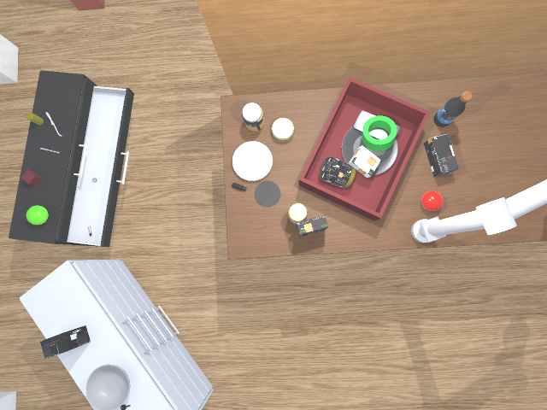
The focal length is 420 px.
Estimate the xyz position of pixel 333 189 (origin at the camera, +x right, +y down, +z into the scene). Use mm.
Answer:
(218, -57, 1538)

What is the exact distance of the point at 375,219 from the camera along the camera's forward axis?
146.4 centimetres

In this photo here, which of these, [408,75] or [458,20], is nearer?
[458,20]

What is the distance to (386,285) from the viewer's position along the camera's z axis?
211.5cm

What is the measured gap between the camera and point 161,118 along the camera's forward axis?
228.5 centimetres

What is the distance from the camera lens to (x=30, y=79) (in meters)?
2.353

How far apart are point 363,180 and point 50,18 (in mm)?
2038

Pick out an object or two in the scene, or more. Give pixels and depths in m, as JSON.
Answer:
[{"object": "box", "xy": [312, 225], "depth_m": 1.365}, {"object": "jar", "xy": [337, 172], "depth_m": 1.443}, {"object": "can", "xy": [283, 129], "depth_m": 1.543}, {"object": "plate", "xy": [252, 161], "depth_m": 1.566}]

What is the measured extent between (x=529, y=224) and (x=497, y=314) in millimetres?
771

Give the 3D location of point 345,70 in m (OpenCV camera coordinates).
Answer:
(0.318, -0.593, 1.871)

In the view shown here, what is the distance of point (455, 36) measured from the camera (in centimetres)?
162.5

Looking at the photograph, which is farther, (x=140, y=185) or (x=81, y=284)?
(x=140, y=185)

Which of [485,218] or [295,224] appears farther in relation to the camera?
[295,224]

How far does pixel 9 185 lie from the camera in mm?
2285

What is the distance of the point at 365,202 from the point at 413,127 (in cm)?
32.6

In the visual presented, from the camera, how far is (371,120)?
1.476 metres

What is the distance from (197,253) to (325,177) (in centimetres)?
99.0

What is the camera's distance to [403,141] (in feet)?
5.071
